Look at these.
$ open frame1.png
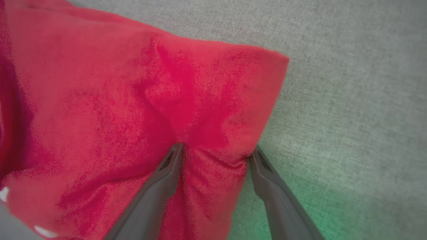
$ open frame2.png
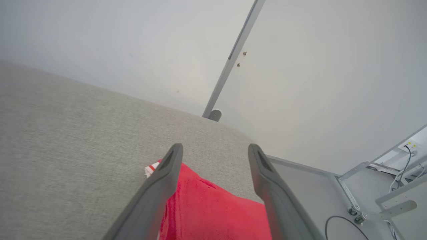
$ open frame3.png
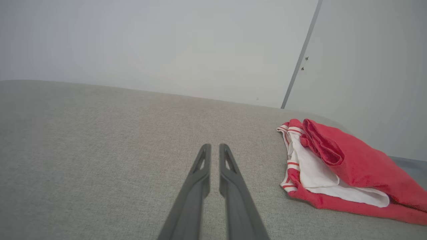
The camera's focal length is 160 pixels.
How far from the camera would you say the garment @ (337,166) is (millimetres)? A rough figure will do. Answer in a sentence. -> That's 207 mm.
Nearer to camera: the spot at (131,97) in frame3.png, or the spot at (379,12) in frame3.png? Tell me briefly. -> Closer: the spot at (131,97) in frame3.png
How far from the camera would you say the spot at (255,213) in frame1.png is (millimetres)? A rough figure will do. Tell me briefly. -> Close to 87 mm.
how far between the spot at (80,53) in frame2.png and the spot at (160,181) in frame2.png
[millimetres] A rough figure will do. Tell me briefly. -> Around 494 mm.
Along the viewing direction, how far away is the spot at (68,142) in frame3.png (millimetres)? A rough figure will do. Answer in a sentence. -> The spot at (68,142) in frame3.png sits about 247 mm away.
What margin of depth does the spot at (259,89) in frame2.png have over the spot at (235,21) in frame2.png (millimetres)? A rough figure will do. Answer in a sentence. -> My estimate is 212 mm.
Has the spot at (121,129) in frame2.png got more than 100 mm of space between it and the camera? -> yes
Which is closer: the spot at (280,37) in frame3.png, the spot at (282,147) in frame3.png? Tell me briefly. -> Should be the spot at (282,147) in frame3.png.
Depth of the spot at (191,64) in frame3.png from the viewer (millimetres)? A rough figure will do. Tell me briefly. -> 576 mm, roughly.
